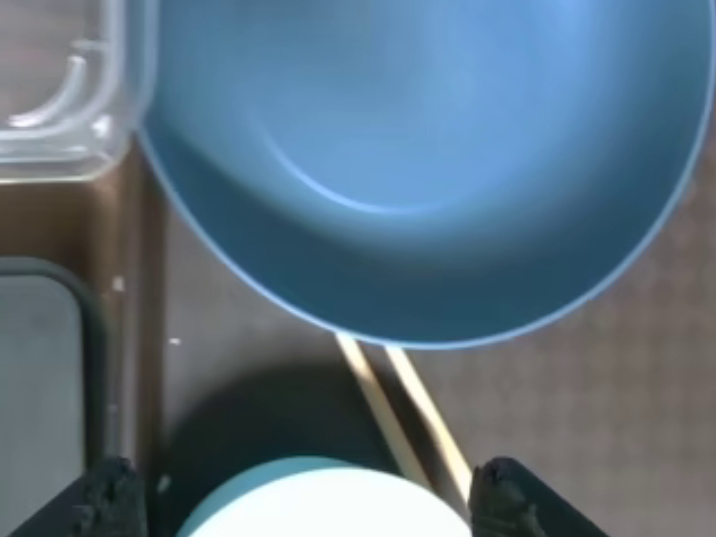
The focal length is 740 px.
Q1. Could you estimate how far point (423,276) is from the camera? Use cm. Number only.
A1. 26.4

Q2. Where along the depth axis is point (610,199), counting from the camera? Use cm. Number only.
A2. 26.4

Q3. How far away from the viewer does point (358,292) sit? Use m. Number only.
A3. 0.247

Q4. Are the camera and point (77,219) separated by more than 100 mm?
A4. Yes

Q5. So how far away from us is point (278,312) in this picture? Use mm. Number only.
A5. 266

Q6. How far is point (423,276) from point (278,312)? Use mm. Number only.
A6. 54

